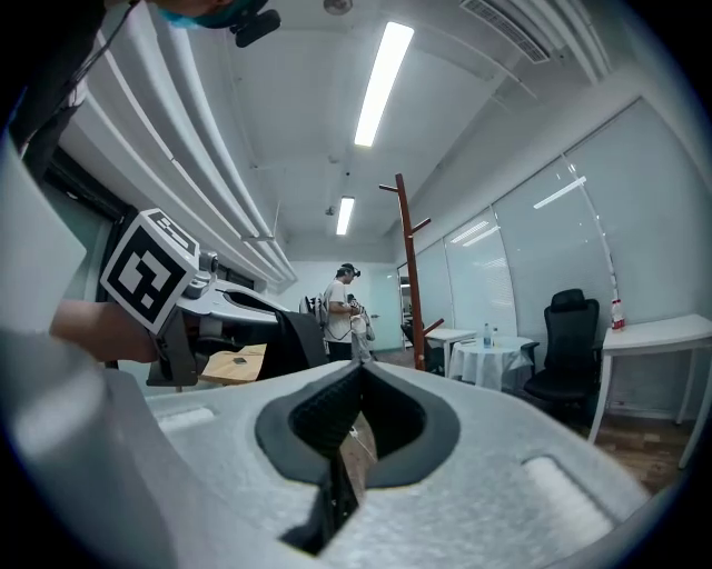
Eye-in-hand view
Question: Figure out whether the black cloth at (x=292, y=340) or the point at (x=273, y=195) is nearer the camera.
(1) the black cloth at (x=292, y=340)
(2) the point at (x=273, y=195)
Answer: 1

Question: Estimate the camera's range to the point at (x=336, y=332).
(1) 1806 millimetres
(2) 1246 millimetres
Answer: 1

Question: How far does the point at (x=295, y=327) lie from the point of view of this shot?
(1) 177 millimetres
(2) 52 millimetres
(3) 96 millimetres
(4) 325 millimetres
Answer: 1

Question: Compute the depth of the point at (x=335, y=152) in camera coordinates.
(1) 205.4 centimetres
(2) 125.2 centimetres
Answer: 1

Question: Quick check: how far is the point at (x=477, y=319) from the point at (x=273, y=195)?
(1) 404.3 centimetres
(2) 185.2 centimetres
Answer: 1

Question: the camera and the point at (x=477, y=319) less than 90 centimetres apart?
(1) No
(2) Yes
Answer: 1

